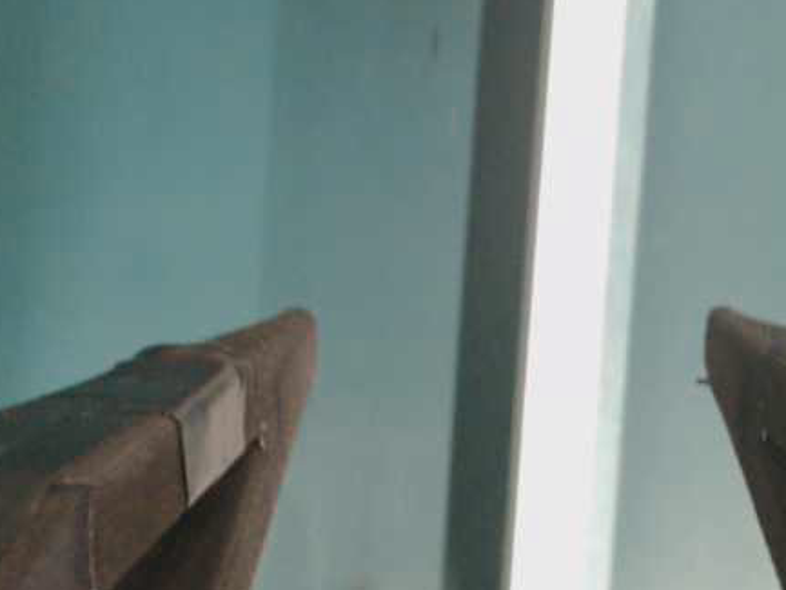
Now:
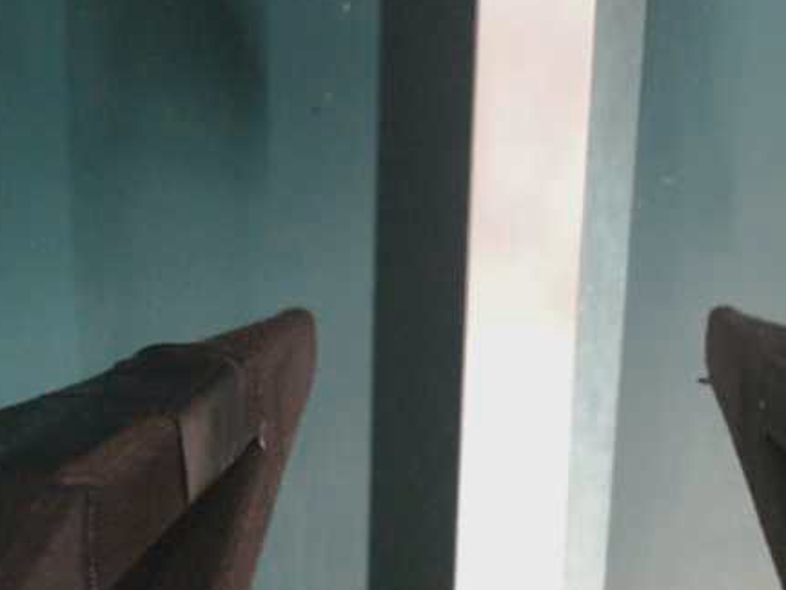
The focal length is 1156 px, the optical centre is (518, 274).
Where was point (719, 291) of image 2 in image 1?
[695, 298]
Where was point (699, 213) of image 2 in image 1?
[682, 245]
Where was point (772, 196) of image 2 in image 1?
[729, 235]
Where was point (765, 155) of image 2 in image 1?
[724, 208]
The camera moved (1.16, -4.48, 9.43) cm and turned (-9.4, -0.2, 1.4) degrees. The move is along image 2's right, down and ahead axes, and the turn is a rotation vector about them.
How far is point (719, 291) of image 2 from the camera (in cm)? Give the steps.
Match in image 1: (695, 298)
Lens distortion: small
With the camera's turn undone = (695, 298) rotated by (9.4, 0.2, -1.4) degrees = (699, 103)
Shift in y = 103 - 291 = -188 px
Pixels from centre = 103 - 274 = -171 px
Depth = (focal length * move down - pixels from centre * move ahead) / shift = (1156 * (-4.48) - (-171) * 9.43) / (-188) = (-5178.88 - (-1612.53)) / (-188) = -3566.35 / (-188) = 19.0 cm
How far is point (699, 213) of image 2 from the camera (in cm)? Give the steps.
Match in image 1: (682, 245)
Lens distortion: small
With the camera's turn undone = (682, 245) rotated by (9.4, 0.2, -1.4) degrees = (686, 48)
Shift in y = 48 - 213 = -165 px
Pixels from centre = 48 - 274 = -226 px
Depth = (focal length * move down - pixels from centre * move ahead) / shift = (1156 * (-4.48) - (-226) * 9.43) / (-165) = (-5178.88 - (-2131.18)) / (-165) = -3047.7 / (-165) = 18.5 cm
